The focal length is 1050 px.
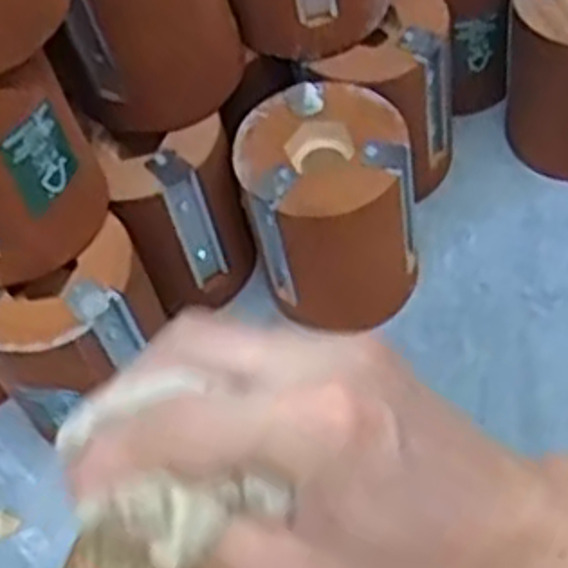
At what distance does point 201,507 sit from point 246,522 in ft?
0.05

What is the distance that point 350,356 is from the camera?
0.941ft

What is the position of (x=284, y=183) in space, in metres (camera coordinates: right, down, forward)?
(0.001, -0.044, 0.459)

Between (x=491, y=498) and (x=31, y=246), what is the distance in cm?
22.5

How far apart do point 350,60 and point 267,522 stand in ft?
0.92

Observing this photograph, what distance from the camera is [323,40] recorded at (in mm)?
488

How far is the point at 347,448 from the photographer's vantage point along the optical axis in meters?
0.27

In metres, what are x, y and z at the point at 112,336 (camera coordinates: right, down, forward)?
(-0.071, 0.022, 0.450)

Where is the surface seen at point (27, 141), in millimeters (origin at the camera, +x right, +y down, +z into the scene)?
(-93, -52, 398)

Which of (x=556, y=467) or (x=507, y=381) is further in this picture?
(x=507, y=381)

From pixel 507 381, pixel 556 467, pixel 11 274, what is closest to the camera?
pixel 556 467

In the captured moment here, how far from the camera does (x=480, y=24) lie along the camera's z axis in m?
0.54

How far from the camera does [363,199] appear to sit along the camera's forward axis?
1.464ft

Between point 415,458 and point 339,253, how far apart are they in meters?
0.21

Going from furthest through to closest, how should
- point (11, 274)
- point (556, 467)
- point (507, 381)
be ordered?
point (507, 381)
point (11, 274)
point (556, 467)

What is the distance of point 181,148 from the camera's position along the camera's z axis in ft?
1.56

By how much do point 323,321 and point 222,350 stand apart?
0.23m

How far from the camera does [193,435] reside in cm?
28.5

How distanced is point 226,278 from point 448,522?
27.8cm

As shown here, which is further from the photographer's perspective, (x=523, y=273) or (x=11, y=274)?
(x=523, y=273)

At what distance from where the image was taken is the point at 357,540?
275mm

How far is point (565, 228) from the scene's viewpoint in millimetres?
544

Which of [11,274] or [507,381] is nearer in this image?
[11,274]
